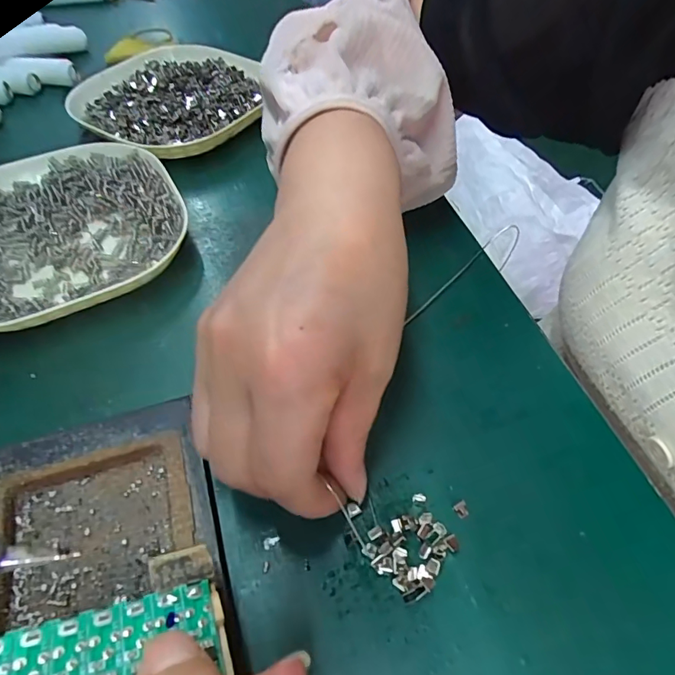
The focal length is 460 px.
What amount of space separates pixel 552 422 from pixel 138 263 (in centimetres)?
23.4

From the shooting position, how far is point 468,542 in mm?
178

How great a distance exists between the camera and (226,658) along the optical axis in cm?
12.8

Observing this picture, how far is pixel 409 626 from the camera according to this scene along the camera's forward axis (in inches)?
6.41

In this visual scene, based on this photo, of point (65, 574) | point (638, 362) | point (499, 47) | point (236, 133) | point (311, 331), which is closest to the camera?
point (311, 331)

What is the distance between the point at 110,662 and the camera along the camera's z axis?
11.7 centimetres

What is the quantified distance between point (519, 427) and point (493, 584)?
6.8cm

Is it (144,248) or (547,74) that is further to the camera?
(144,248)

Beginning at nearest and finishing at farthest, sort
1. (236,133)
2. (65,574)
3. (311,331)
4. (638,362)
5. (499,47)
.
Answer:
(311,331) < (65,574) < (638,362) < (499,47) < (236,133)

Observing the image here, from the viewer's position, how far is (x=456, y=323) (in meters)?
0.24

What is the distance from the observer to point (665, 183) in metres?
0.21

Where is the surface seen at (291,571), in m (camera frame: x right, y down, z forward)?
(-0.017, 0.089, 0.173)

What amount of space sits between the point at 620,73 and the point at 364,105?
0.12 m

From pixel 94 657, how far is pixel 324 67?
0.24m

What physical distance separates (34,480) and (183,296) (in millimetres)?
114

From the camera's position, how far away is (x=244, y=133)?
347 mm

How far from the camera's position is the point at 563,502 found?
0.19 m

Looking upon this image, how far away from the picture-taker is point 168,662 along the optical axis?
0.11 metres

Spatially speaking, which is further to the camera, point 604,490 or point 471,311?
point 471,311

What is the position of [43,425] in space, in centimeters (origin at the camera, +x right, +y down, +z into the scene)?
(-13.5, 4.1, 20.9)

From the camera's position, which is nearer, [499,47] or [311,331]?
[311,331]

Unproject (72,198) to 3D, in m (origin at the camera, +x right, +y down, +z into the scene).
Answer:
(-0.169, -0.089, 0.291)

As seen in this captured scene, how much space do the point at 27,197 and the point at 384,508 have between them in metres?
0.29
